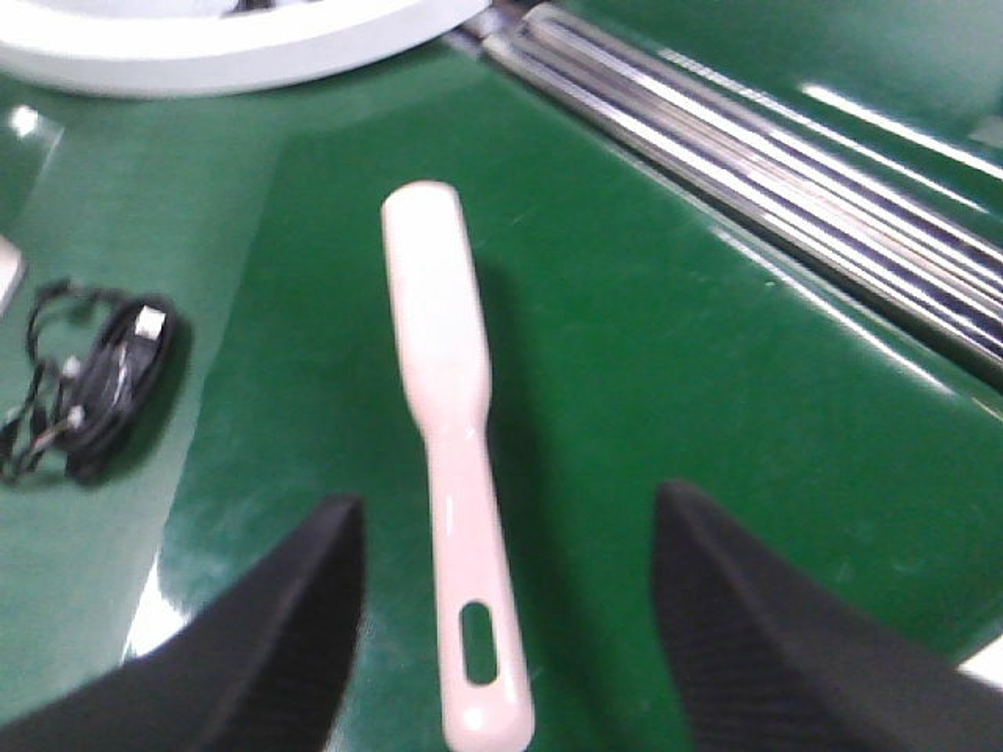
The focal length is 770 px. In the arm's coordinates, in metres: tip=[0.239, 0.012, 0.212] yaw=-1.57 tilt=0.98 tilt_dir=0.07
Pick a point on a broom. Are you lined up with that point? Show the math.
Broom: pixel (441, 362)
Going straight down, the gripper lands at: (528, 702)
Error right in the picture ≈ -0.036 m
Error up in the picture ≈ 0.136 m
Picture right, in the arm's axes = (cos(yaw), sin(yaw)) = (cos(-1.57), sin(-1.57)) = (0.001, -1.000)
Picture up, in the arm's axes = (-sin(yaw), cos(yaw)) = (1.000, 0.001)
Move = error right × picture right + error up × picture up = -0.036 × (0.001, -1.000) + 0.136 × (1.000, 0.001) = (0.136, 0.036) m
New position = tip + move = (0.239, 0.012) + (0.136, 0.036) = (0.375, 0.048) m
Distance to move = √(0.136² + 0.036²) = 0.141 m
Lined up (within 0.02 m)? 0.141 ≥ 0.02, so no
